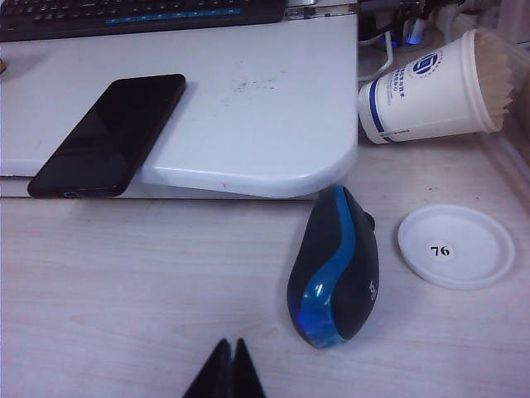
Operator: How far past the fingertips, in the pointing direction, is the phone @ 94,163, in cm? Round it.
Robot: 18 centimeters
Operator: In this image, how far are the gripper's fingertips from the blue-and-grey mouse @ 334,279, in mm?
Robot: 102 millimeters
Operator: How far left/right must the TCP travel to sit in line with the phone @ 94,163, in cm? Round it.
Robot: 12 centimeters left
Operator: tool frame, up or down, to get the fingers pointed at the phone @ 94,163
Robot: down
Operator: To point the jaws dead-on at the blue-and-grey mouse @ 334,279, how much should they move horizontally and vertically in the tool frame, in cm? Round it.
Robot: 4 centimeters right; 5 centimeters down
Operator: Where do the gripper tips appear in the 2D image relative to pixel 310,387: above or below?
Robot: above
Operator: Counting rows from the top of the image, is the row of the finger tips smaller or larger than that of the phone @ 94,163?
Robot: larger
